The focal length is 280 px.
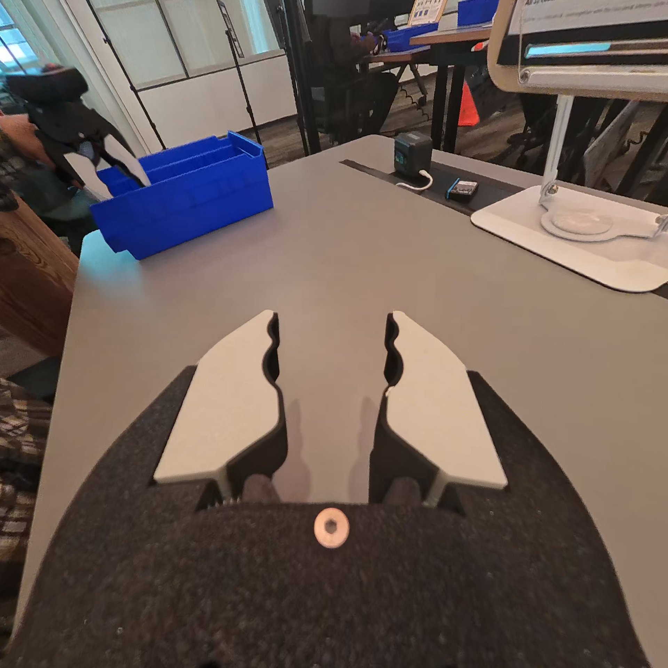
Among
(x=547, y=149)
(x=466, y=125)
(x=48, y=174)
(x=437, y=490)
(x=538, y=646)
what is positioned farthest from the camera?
(x=466, y=125)

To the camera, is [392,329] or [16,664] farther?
[392,329]

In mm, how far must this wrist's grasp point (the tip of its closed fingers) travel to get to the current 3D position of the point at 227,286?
301

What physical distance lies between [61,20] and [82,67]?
370 millimetres

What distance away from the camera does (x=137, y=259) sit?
0.485m

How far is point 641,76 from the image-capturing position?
0.229 metres

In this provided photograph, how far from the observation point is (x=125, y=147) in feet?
1.462

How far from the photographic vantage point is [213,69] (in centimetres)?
383.8

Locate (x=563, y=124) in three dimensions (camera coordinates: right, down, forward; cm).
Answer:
(27.7, -25.3, 33.8)

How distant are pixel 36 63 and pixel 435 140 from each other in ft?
13.703

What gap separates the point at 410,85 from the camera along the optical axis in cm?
480.6

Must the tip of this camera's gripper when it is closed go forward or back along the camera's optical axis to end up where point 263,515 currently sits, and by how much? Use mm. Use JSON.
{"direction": "back", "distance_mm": 93}

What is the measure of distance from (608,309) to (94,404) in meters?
0.527

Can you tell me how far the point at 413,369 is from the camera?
0.092m

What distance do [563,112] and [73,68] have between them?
1.907 feet

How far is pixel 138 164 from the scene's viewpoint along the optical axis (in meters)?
0.461

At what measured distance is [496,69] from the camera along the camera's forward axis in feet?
1.087

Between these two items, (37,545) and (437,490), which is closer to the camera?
(437,490)

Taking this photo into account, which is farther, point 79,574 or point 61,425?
point 61,425

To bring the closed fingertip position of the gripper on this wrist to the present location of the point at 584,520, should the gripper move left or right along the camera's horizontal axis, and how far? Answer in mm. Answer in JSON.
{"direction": "right", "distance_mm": 49}

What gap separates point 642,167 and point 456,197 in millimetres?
1652

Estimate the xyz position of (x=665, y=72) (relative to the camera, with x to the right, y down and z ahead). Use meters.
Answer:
(0.259, -0.204, 0.219)

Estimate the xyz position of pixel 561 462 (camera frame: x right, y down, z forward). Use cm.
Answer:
(15.9, 9.0, 19.5)

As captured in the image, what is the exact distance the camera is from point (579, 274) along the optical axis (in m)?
0.308

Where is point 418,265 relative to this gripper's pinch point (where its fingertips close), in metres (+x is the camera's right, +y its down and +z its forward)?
(0.110, -0.079, 0.221)

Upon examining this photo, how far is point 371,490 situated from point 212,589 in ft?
0.597

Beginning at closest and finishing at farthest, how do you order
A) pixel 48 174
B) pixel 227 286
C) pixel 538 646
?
pixel 538 646 < pixel 227 286 < pixel 48 174
